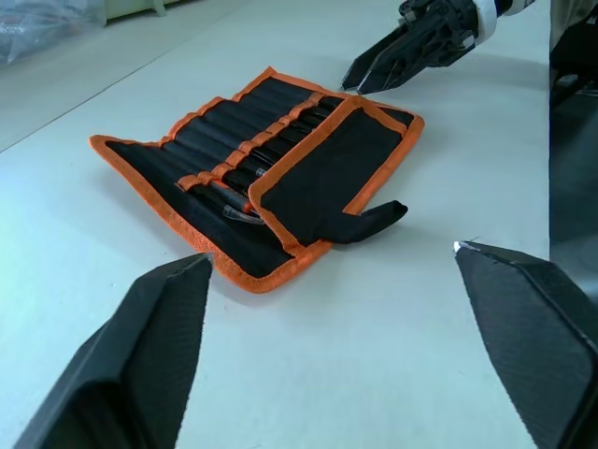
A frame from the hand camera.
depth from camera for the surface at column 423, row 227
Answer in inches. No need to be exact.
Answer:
9 inches
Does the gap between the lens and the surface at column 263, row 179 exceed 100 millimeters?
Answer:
Yes
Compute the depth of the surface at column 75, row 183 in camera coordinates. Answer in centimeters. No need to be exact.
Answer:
23 centimeters
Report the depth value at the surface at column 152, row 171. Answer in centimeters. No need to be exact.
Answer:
24 centimeters
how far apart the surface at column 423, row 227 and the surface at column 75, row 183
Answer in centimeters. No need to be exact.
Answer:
22 centimeters
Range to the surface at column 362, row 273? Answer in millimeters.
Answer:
194 millimeters
